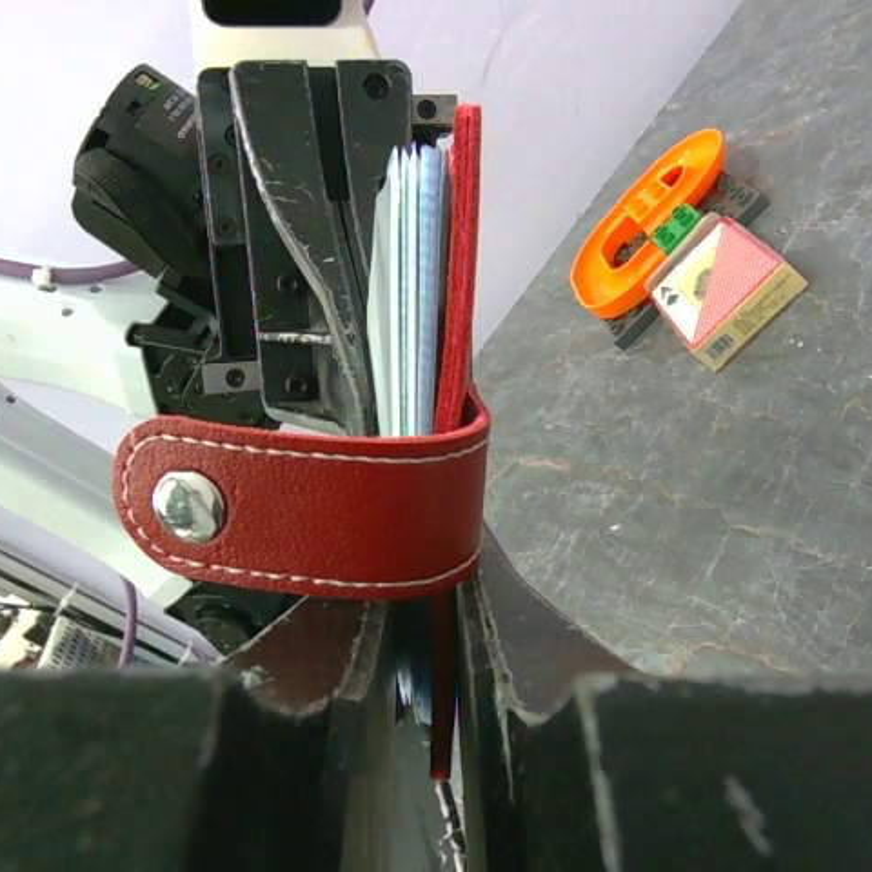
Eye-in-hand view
claw tip to the small card box at [723, 291] distance (centimetres) ... 33.7
fingertip-to-red snap strap at [306, 500] distance (centimetres) ... 6.0
